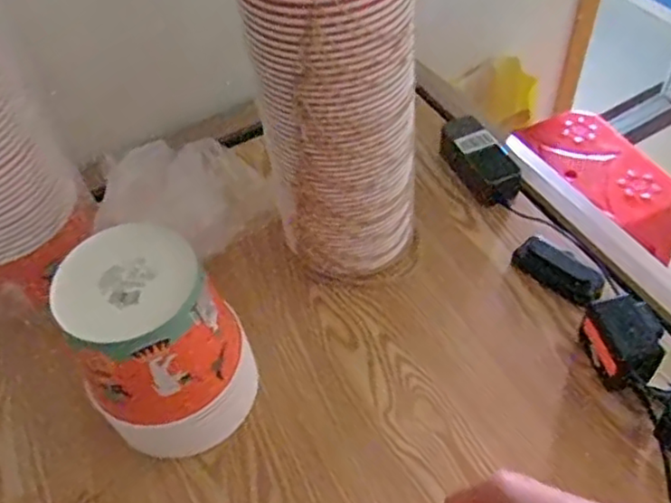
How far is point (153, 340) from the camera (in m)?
0.56
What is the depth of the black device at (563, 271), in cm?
77.5
